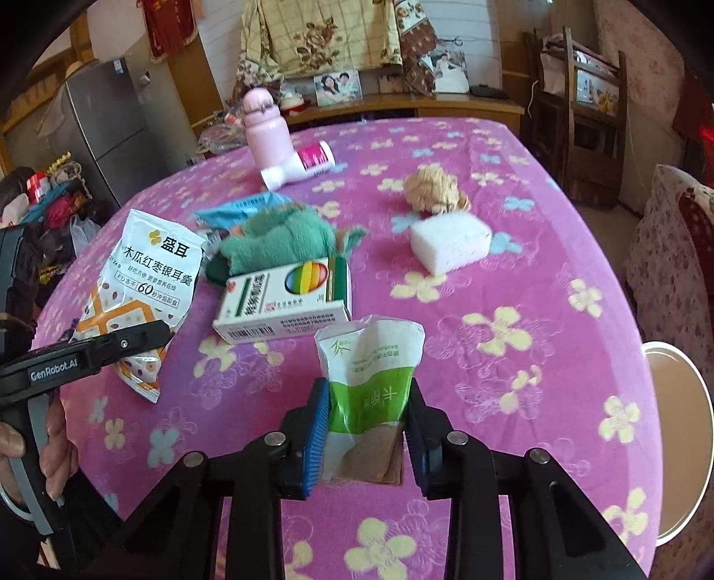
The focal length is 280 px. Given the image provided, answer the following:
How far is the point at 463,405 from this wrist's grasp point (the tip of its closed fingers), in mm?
65

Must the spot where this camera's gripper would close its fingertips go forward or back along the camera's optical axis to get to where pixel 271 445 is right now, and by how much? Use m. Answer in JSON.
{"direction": "back", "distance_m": 0.055}

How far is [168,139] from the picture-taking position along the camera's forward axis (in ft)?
4.802

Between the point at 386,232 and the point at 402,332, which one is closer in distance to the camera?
the point at 402,332

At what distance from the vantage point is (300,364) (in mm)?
186

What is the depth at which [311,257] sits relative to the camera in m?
0.218

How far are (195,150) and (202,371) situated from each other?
222.7cm

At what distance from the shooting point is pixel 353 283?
225 mm

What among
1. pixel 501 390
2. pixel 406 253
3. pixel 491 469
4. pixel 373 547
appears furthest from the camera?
pixel 406 253

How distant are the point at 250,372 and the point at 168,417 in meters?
0.087

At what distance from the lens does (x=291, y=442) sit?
7.8 cm

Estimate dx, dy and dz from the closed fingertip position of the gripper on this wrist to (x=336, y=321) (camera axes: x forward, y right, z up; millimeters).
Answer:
(58, -17, 33)

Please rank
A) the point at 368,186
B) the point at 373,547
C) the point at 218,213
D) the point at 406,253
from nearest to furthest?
1. the point at 373,547
2. the point at 406,253
3. the point at 218,213
4. the point at 368,186

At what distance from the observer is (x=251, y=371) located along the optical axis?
189 mm

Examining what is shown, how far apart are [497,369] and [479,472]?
0.365 ft

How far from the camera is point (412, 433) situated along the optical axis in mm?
90

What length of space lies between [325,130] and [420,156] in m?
0.373

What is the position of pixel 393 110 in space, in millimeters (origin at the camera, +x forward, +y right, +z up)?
(1111, 174, 1052)

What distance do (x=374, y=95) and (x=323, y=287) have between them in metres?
1.589

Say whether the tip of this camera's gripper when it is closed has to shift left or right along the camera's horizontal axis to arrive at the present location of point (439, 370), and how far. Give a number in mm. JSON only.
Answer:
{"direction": "right", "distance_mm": 49}

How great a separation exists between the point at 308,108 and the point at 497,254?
5.047 ft

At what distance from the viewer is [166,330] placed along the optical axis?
160 mm

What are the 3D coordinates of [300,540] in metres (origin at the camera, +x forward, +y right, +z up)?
(0.114, -0.033, -0.125)

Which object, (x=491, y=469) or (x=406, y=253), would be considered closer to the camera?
(x=491, y=469)

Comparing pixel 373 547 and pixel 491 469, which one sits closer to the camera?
pixel 491 469

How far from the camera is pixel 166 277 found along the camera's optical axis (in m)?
0.169

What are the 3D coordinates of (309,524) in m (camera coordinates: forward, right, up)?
(0.119, -0.028, -0.116)
